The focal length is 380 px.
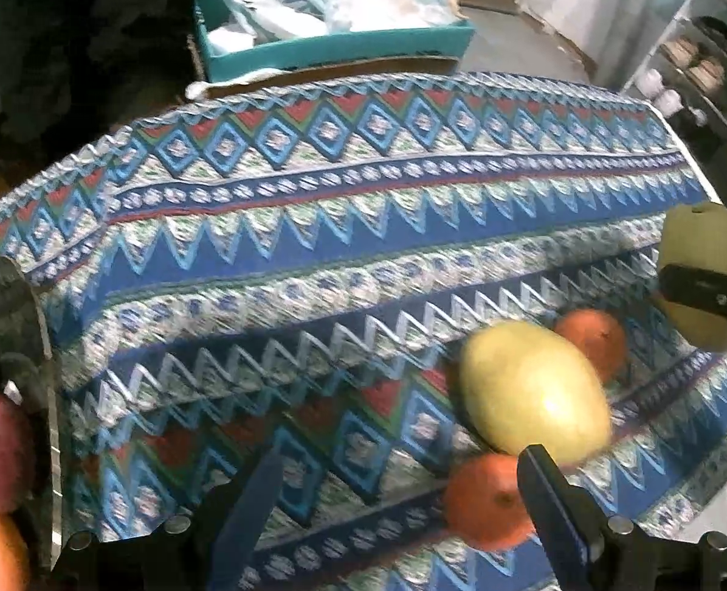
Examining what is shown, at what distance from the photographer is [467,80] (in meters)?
0.28

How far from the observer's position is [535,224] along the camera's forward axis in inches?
9.96

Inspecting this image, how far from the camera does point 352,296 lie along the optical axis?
8.12 inches

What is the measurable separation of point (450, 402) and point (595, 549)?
13.5cm

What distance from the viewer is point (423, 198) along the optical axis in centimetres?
24.6

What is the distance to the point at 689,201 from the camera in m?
0.29

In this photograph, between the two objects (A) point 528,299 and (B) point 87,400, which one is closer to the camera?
(B) point 87,400

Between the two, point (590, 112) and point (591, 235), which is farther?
point (590, 112)

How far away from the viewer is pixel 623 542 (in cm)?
5.2

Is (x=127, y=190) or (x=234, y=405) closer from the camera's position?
(x=234, y=405)

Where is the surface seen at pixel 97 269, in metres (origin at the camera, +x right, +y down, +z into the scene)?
(-0.154, -0.021, 0.176)

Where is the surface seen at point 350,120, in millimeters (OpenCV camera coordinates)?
(-12, -128, 252)

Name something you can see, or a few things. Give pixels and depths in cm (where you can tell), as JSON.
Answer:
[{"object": "teal box", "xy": [340, 48], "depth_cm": 37.4}, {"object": "dark glass plate", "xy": [30, 316]}, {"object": "yellow-green mango", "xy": [531, 389], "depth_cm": 14.0}]

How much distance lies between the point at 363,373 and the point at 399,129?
0.586 feet

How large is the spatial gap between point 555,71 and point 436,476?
149.7cm

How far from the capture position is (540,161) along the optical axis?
281 mm

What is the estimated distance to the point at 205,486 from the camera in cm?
13.8

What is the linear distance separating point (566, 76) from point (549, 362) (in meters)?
1.46
